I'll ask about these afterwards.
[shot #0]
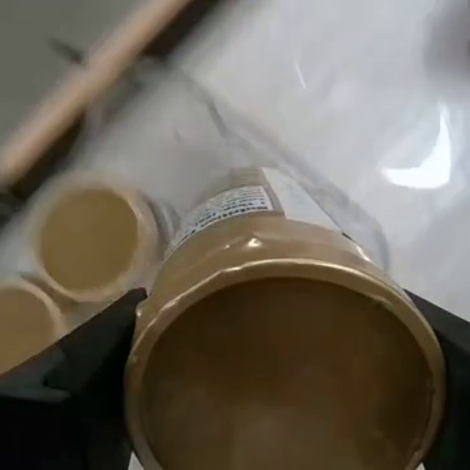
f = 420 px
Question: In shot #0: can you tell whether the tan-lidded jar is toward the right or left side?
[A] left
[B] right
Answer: A

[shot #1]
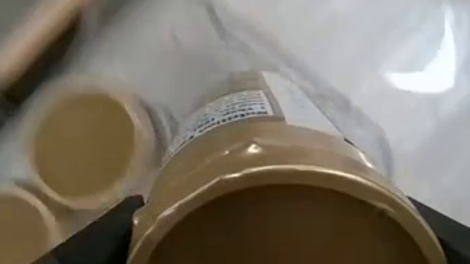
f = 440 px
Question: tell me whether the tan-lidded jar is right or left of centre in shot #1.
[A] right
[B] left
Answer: B

